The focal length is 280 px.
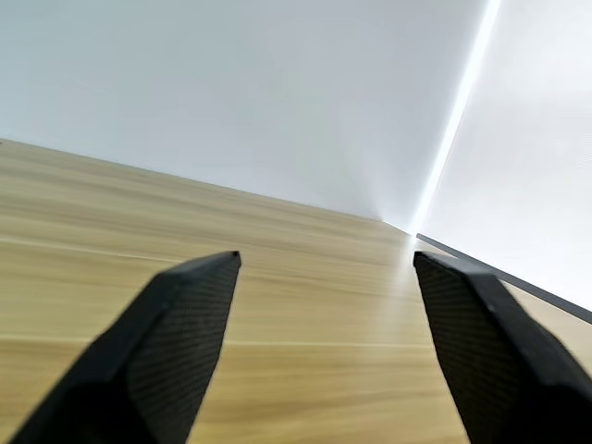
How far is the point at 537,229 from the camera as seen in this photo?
584 millimetres

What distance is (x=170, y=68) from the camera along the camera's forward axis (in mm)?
526

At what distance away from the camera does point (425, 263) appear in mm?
90

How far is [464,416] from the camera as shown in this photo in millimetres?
70

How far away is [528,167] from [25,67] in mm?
983

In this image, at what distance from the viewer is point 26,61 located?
472mm

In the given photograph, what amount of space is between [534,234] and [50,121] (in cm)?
97.6

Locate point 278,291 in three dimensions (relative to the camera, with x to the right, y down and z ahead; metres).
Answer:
(-0.021, 0.053, 0.278)

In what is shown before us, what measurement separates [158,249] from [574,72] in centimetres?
82.3

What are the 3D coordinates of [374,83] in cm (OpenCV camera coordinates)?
(17.1, -35.8, 65.1)

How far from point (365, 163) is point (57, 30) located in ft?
2.144

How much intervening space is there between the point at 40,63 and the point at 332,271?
2.022 ft

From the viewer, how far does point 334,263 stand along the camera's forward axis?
1.291 feet

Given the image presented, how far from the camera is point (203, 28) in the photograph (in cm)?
51.8

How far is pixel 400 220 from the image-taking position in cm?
79.9

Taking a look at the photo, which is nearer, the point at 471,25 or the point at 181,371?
the point at 181,371

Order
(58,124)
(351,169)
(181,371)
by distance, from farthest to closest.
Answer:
(351,169) > (58,124) > (181,371)

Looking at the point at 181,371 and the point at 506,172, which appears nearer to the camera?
the point at 181,371

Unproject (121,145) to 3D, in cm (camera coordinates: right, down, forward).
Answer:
(-35.0, -18.2, 55.0)

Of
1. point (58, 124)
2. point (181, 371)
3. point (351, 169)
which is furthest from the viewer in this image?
point (351, 169)

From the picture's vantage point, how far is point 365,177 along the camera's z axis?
727 millimetres

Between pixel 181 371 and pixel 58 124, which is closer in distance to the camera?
pixel 181 371

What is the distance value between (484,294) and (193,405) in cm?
7.6
